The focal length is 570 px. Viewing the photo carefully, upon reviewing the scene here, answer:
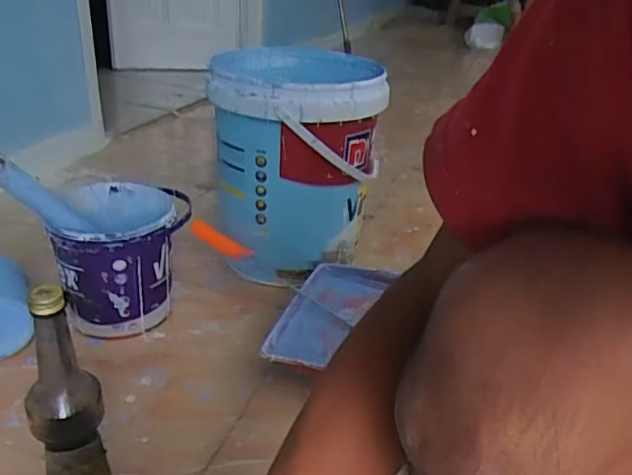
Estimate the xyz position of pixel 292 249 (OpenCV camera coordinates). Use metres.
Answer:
(-0.041, 0.021, 1.005)

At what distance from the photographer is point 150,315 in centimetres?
90.5

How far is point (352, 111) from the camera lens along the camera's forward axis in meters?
0.91

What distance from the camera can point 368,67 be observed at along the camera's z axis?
107.6 centimetres

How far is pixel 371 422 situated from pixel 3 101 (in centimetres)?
182.8

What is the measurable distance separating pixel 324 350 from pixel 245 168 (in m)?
0.34

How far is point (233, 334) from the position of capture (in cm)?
92.4

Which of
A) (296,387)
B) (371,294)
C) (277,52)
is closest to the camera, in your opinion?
(296,387)

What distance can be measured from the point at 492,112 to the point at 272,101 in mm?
647

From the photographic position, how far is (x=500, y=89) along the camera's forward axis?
263mm

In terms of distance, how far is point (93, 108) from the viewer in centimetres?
183.5

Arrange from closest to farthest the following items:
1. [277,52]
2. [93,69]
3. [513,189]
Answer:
[513,189], [277,52], [93,69]

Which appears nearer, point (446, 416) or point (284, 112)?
point (446, 416)

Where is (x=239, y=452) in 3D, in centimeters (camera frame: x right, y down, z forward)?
(-9.5, 26.6, 71.1)

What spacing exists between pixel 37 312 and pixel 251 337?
45.5 centimetres

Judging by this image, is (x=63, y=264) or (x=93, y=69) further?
(x=93, y=69)

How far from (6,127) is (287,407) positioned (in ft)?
5.16

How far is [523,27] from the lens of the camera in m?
0.26

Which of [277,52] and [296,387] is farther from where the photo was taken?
[277,52]

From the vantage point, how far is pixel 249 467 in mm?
693

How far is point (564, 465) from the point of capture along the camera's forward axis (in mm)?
203

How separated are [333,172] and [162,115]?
1.20m

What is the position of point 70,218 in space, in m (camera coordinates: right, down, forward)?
(-0.346, -0.027, 0.808)
